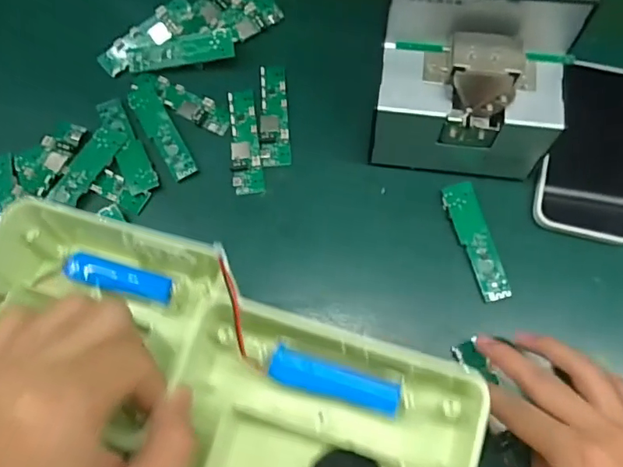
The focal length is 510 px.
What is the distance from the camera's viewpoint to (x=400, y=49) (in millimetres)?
343

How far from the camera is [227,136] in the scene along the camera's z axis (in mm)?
418

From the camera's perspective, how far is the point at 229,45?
42.8 centimetres

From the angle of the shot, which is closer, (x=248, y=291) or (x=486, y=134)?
(x=486, y=134)

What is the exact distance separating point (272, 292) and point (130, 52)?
0.786ft

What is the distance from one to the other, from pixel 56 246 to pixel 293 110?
0.21 meters

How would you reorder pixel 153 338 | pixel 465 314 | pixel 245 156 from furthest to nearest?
pixel 245 156
pixel 465 314
pixel 153 338

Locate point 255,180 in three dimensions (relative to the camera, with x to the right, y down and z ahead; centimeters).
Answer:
(-4.4, -4.3, 40.5)

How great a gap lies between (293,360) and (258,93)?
248mm

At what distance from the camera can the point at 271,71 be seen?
1.422 feet

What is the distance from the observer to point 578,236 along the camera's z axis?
37.3 cm

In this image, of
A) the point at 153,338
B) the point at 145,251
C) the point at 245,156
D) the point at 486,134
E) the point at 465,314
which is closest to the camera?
the point at 153,338

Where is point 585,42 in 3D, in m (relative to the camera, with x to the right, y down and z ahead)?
(0.235, -0.164, 0.426)

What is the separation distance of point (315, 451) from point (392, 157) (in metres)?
0.23

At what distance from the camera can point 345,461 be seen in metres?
0.26

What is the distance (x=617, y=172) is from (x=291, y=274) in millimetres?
266

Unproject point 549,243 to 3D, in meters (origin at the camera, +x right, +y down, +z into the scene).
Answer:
(0.180, 0.007, 0.377)

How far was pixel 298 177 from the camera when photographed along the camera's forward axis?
1.324 ft

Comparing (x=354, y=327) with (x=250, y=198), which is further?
(x=250, y=198)

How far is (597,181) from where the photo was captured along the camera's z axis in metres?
0.39

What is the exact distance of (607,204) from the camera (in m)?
0.38

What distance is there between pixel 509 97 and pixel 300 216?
0.566ft

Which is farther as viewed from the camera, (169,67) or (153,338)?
(169,67)
